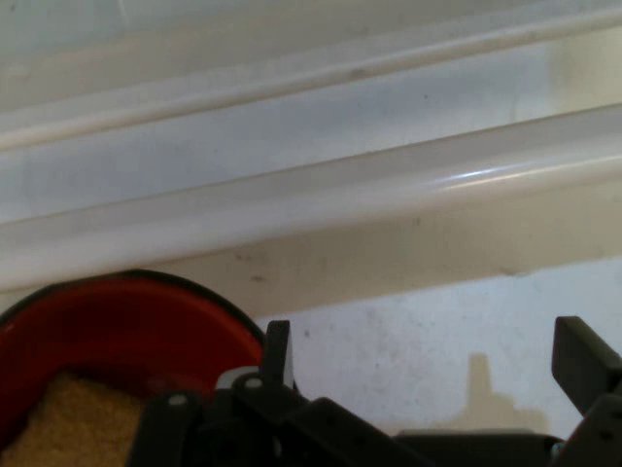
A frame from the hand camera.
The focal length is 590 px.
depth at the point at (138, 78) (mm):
323
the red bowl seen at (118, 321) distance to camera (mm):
266
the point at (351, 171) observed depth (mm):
189
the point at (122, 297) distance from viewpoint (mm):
247
